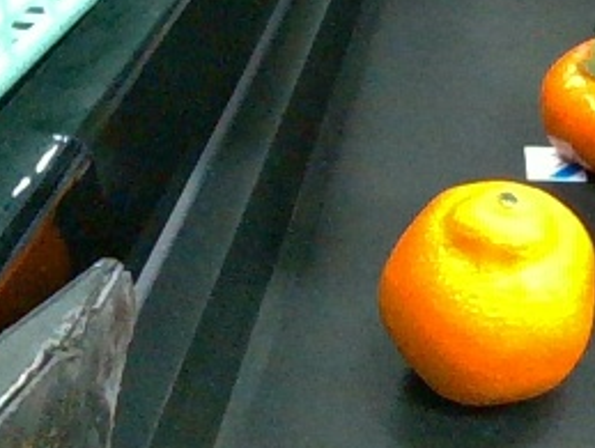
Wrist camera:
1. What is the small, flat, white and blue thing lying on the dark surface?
A sticker or piece of paper
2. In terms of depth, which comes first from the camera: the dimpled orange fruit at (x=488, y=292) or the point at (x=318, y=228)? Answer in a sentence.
Measured from the camera, the closer of the dimpled orange fruit at (x=488, y=292) and the point at (x=318, y=228) is the dimpled orange fruit at (x=488, y=292).
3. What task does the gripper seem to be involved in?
Picking up fruit
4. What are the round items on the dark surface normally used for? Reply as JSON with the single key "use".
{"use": "eating"}
